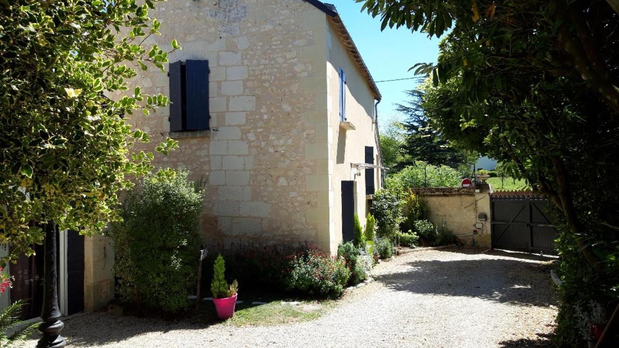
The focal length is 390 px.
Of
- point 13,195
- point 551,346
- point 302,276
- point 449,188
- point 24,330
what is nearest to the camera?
point 13,195

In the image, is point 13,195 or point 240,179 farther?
point 240,179

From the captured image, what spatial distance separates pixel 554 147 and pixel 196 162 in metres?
6.50

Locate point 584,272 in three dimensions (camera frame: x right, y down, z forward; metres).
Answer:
(2.62, 0.94, 3.71)

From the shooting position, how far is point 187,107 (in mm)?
8023

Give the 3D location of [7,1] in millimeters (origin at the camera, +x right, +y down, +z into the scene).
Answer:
(-1558, -891, 2012)

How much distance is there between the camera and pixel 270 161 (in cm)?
776

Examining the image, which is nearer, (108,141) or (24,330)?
(108,141)

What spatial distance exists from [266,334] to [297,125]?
13.0 feet

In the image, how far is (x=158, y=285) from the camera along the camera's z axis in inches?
236

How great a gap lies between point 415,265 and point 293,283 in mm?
4776

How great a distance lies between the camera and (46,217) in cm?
257

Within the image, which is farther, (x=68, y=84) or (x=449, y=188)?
(x=449, y=188)

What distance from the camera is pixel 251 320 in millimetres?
5855

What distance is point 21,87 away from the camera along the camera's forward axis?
2076 mm

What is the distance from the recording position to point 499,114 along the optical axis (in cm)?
361

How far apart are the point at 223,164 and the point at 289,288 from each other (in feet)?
9.33

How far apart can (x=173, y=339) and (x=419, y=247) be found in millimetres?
9647

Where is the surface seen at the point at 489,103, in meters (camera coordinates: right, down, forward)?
(1.72, -0.67, 3.72)

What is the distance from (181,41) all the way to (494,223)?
35.9 ft

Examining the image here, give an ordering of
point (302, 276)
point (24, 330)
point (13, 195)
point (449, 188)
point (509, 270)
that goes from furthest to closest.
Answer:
point (449, 188), point (509, 270), point (302, 276), point (24, 330), point (13, 195)

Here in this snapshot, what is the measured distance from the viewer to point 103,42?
8.27ft

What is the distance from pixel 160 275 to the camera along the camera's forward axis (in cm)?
597
